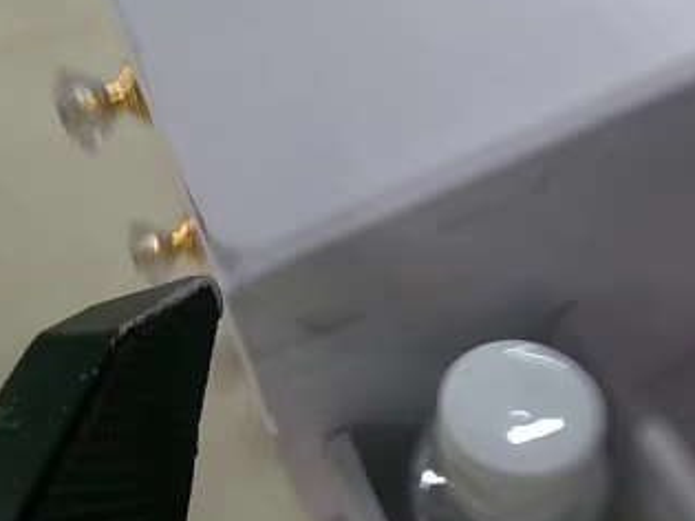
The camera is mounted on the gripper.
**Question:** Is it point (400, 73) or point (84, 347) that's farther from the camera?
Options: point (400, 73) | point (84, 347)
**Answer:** point (400, 73)

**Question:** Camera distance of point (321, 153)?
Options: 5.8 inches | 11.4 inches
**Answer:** 5.8 inches

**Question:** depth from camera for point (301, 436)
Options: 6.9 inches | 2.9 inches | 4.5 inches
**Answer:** 6.9 inches

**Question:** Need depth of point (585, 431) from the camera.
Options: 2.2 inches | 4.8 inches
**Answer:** 4.8 inches

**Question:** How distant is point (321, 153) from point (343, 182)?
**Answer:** 0.3 inches

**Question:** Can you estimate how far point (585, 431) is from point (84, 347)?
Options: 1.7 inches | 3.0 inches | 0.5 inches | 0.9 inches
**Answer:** 3.0 inches

